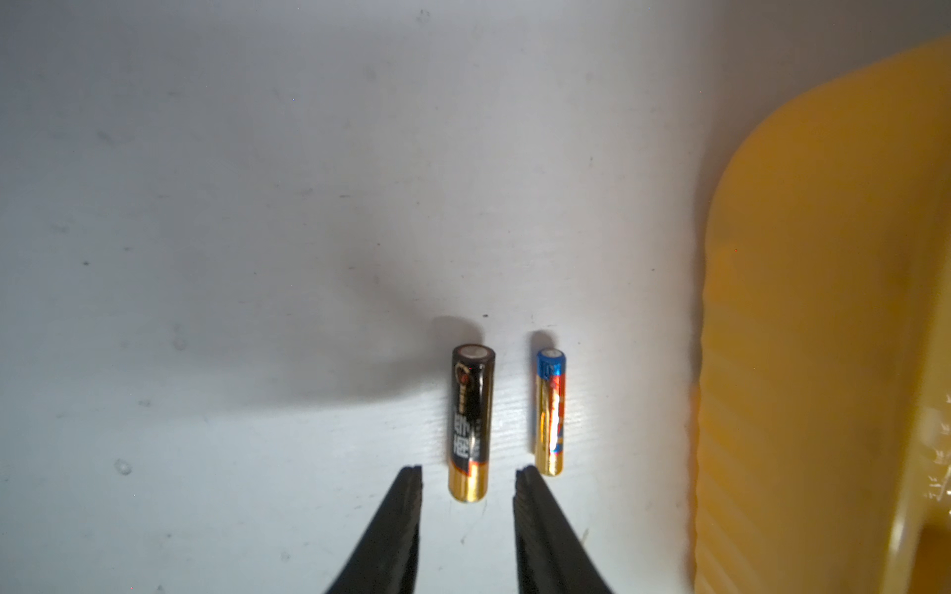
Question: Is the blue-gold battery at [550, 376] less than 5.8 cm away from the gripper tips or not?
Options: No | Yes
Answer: Yes

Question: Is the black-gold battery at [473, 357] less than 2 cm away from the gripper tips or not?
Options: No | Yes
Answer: No

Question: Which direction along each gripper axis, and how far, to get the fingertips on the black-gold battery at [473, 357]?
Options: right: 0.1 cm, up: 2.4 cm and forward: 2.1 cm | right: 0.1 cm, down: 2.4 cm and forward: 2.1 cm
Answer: right: 0.1 cm, up: 2.4 cm and forward: 2.1 cm

